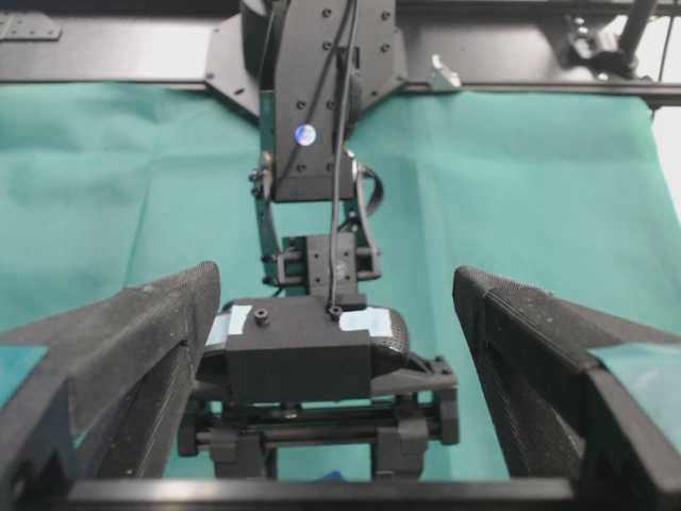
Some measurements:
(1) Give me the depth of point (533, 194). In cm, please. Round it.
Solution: approximately 60 cm
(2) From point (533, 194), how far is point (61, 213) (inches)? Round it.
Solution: approximately 16 in
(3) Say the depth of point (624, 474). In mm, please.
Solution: approximately 88 mm
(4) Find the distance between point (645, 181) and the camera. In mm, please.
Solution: approximately 616 mm
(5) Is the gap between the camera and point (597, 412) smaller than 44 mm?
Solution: no
